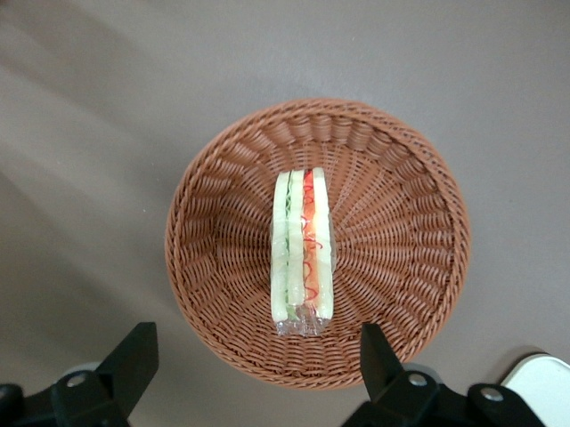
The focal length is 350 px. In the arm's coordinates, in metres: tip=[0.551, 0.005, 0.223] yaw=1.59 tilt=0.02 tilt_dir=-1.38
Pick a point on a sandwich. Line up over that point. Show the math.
Sandwich: at (303, 253)
Where the gripper would land: (274, 256)
Offset right in the image ≈ 0.023 m
Offset up in the image ≈ 0.002 m
Image right, in the arm's axes = (cos(yaw), sin(yaw)) = (cos(1.59), sin(1.59)) = (-0.019, 1.000)
Image up, in the arm's axes = (-sin(yaw), cos(yaw)) = (-1.000, -0.019)
Move = offset right × image right + offset up × image up = 0.023 × (-0.019, 1.000) + 0.002 × (-1.000, -0.019) = (-0.002, 0.023) m
Target = tip + move = (0.551, 0.005) + (-0.002, 0.023) = (0.549, 0.028) m
Length of the move = √((-0.002)² + 0.023²) = 0.023 m
Already lined up (within 0.02 m)? 0.023 ≥ 0.02, so no
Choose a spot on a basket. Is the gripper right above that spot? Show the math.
Basket: at (401, 231)
Where the gripper would land: (274, 256)
Offset right in the image ≈ 0.130 m
Offset up in the image ≈ 0.002 m
Image right, in the arm's axes = (cos(yaw), sin(yaw)) = (cos(1.59), sin(1.59)) = (-0.019, 1.000)
Image up, in the arm's axes = (-sin(yaw), cos(yaw)) = (-1.000, -0.019)
Move = offset right × image right + offset up × image up = 0.130 × (-0.019, 1.000) + 0.002 × (-1.000, -0.019) = (-0.004, 0.130) m
Target = tip + move = (0.551, 0.005) + (-0.004, 0.130) = (0.547, 0.135) m
Length of the move = √((-0.004)² + 0.130²) = 0.130 m
Lined up (within 0.02 m)? 0.130 ≥ 0.02, so no
